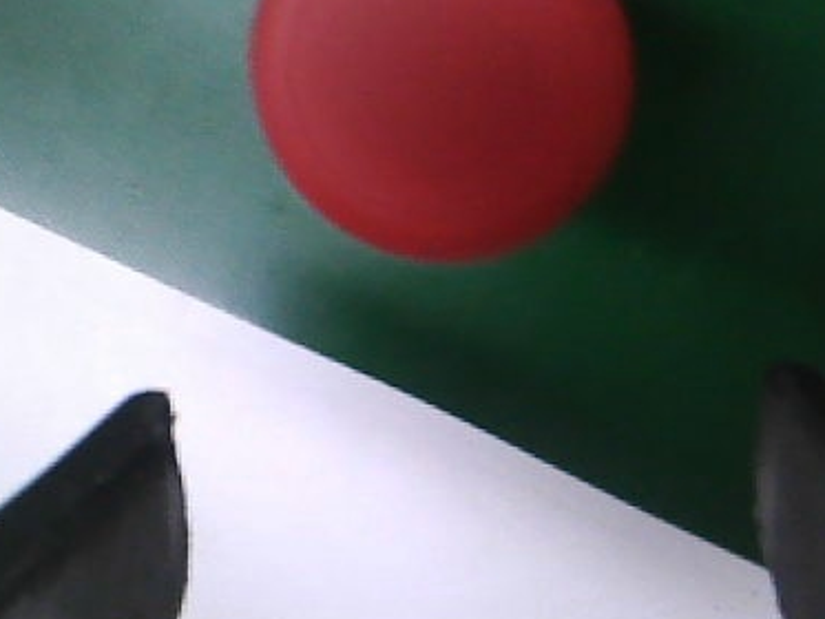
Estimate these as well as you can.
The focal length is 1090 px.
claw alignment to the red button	left 0.5 cm / up 4.3 cm
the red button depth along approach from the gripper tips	1.0 cm
